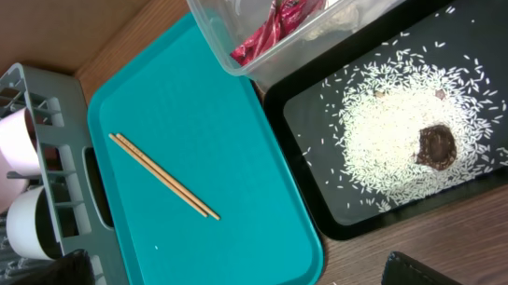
The gripper's vertical error to the teal tray at 213,268, expressed in its own frame, is 24 centimetres down.
Lining the jaws up with the red wrapper at 281,22 requires a translation of 5 centimetres right and 7 centimetres up.
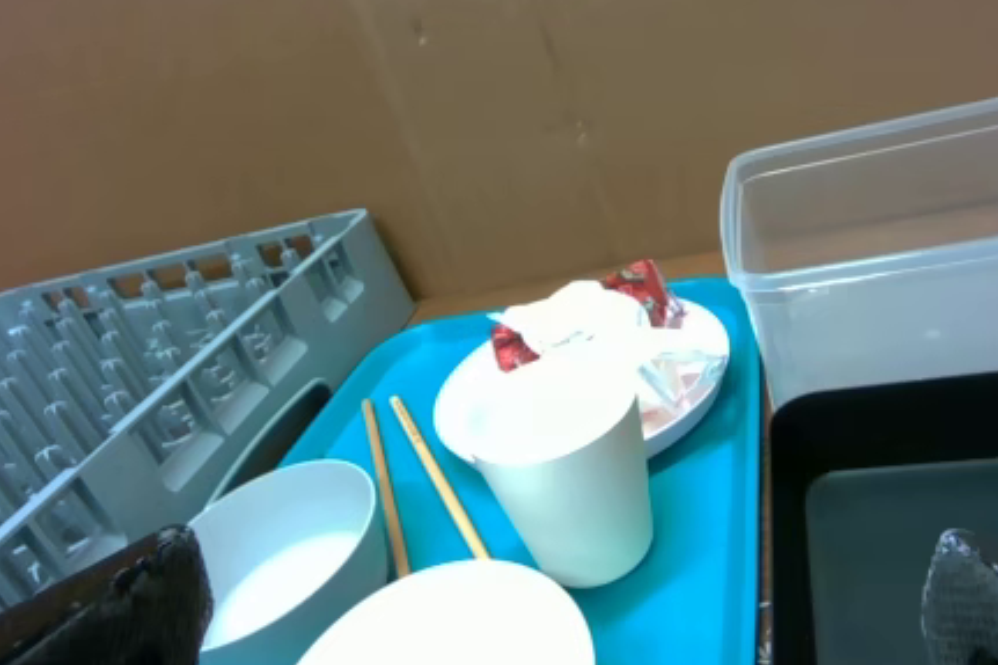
The gripper's vertical error to the bowl at 464,640, expressed in its own frame, is 19 centimetres down.
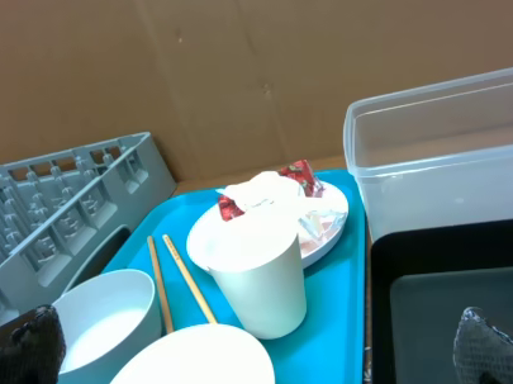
The gripper's vertical error to the bowl at 203,368, expressed in its own frame, is 19 centimetres down.
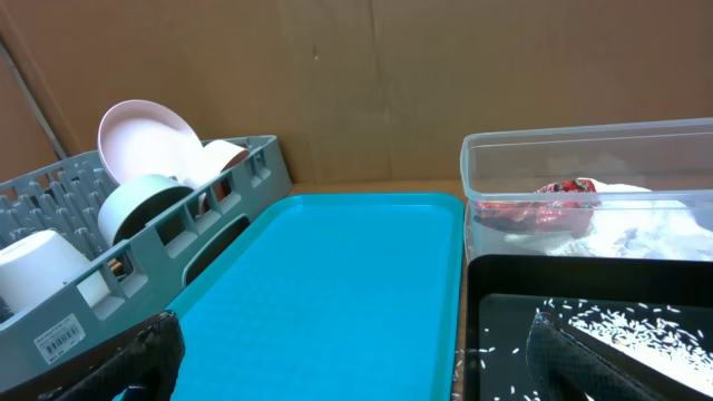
The gripper's vertical error to the small white sticker at 62,335, expressed in its own frame, is 15 centimetres down.
